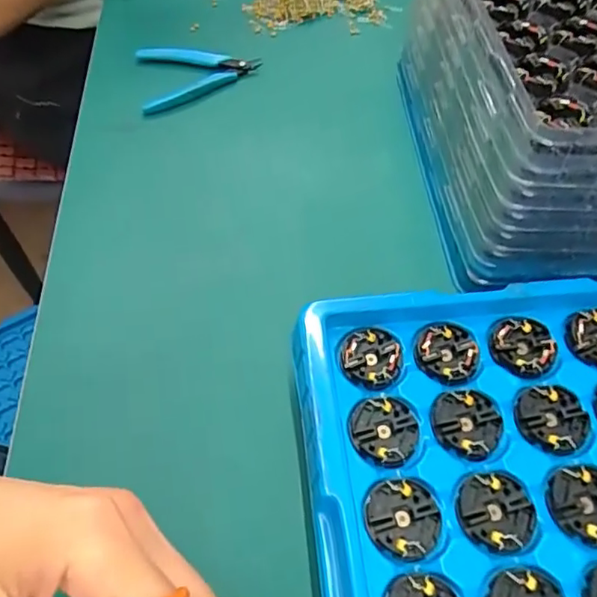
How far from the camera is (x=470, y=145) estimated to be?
0.345 meters

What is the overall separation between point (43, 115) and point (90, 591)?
0.701 m

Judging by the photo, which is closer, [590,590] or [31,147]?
[590,590]

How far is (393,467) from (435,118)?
0.877ft

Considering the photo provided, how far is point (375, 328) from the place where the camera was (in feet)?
0.972

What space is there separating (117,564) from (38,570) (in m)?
0.023

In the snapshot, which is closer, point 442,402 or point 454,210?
point 442,402

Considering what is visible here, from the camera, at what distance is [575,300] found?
1.000ft

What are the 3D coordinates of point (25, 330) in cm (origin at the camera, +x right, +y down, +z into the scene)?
(-46.3, 5.2, 90.4)

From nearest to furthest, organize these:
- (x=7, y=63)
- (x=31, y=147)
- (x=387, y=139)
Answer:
(x=387, y=139) < (x=7, y=63) < (x=31, y=147)

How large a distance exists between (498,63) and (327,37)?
0.896ft

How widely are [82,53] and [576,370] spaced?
26.83 inches

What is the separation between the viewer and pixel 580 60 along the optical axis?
32.9 cm

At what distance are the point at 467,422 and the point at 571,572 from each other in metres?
0.069

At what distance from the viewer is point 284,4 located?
0.533m

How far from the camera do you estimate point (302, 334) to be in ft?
0.925

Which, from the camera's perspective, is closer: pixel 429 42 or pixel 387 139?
pixel 429 42

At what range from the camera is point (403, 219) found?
2.238 ft

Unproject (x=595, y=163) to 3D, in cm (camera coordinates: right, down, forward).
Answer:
(14.8, -6.9, 28.3)

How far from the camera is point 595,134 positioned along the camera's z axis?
0.280 meters

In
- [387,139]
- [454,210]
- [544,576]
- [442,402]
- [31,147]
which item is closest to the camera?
[544,576]

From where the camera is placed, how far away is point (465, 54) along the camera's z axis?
1.133ft

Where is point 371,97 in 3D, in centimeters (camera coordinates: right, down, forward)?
(7.5, -21.1, 56.6)
